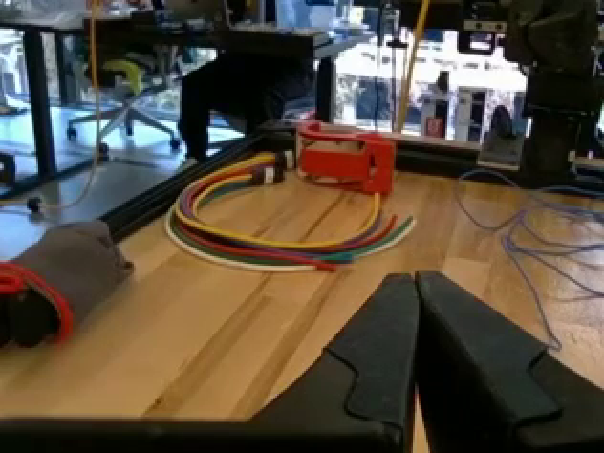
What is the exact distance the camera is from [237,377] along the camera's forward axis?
1.253 ft

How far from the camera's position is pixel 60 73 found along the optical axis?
379.4cm

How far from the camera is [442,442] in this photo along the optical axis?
0.268ft

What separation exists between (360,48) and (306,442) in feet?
8.970

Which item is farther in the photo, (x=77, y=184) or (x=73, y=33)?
(x=77, y=184)

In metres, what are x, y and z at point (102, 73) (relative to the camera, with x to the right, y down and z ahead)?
(-1.176, -0.905, 3.684)

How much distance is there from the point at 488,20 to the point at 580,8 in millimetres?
91

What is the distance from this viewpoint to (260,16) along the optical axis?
7.685ft

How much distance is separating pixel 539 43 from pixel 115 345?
41.4 cm

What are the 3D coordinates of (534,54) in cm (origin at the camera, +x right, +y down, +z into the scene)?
(20.5, -15.2, 52.6)

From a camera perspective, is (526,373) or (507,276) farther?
(507,276)

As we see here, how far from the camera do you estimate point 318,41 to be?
2.188 meters

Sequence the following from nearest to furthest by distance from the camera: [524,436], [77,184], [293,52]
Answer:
[524,436]
[293,52]
[77,184]

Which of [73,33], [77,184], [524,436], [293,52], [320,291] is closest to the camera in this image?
[524,436]

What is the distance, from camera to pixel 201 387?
1.219 feet

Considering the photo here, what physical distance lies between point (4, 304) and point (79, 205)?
8.991ft

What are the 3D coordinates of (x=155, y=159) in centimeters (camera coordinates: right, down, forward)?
(-83.4, -38.6, 359.3)

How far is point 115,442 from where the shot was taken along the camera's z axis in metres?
0.036

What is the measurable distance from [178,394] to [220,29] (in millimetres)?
2032

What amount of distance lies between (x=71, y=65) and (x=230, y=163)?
339.8 cm

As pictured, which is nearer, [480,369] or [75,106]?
[480,369]

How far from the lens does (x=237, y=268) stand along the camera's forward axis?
1.682 feet

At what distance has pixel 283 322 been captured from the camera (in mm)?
441
